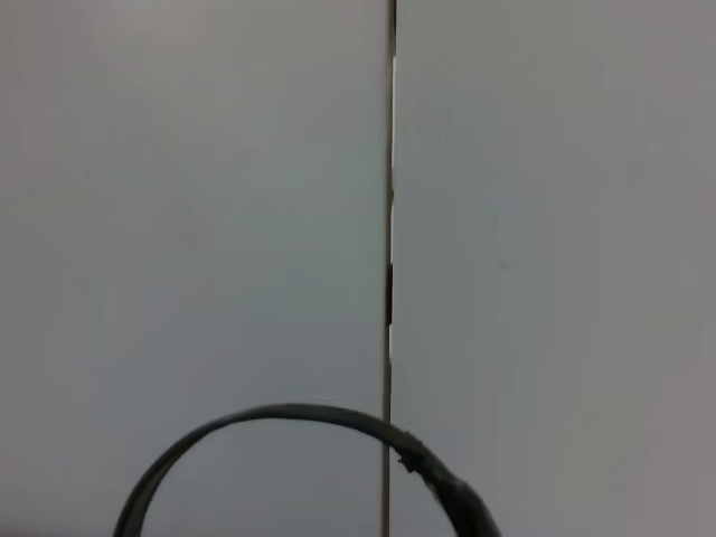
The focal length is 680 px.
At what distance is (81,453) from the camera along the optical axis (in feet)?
1.622

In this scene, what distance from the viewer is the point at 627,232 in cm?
43.6

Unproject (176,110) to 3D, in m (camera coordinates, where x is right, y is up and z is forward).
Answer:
(-0.136, 0.115, 0.490)

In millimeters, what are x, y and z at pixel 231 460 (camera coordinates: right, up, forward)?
(-93, -132, 472)

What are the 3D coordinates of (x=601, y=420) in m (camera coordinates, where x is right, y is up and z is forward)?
(0.150, -0.095, 0.434)

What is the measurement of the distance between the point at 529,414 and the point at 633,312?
9.3 centimetres

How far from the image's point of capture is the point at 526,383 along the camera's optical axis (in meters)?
0.442

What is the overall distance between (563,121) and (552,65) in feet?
0.125

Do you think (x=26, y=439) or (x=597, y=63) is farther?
(x=26, y=439)

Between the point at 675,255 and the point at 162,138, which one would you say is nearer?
the point at 675,255

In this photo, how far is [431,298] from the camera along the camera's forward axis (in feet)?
1.489

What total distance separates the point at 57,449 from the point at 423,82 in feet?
1.218

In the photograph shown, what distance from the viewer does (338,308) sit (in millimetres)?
464

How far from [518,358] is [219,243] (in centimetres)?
22.0

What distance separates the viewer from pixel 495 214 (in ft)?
1.475

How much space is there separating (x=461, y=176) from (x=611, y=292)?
4.82 inches

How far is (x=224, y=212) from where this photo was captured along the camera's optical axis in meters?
0.481

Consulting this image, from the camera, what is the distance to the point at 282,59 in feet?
1.569

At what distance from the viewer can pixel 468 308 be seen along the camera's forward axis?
45.0 cm

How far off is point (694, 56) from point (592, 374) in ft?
0.698

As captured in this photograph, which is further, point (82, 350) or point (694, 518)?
point (82, 350)
